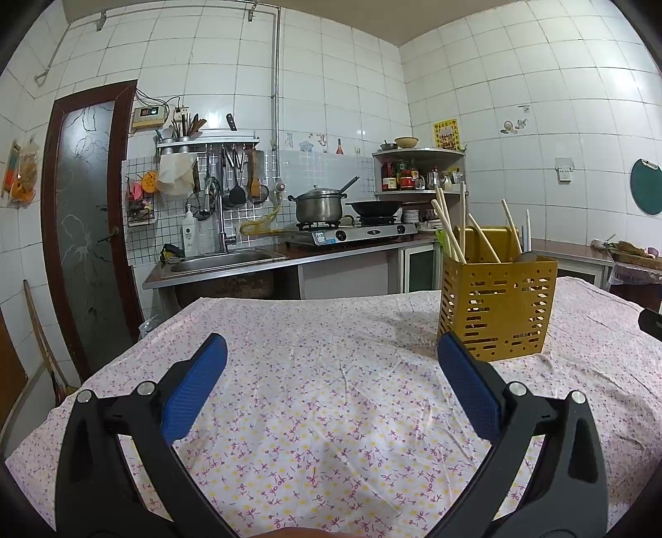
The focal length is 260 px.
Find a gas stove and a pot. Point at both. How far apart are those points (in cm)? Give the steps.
Gas stove: pixel (320, 236), depth ≈ 113.3 cm
Pot: pixel (320, 204), depth ≈ 124.8 cm
Difference in the image plane ≈ 17.3 cm
Depth difference = 124.8 - 113.3 = 11.5 cm
Straight-line distance = √(difference in the image plane² + depth difference²) = √(17.3² + 11.5²) = 20.8 cm
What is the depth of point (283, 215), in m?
1.542
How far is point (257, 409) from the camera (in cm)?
21.4
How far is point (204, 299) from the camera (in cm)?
52.5
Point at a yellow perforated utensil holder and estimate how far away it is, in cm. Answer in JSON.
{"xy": [497, 307], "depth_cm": 24.9}
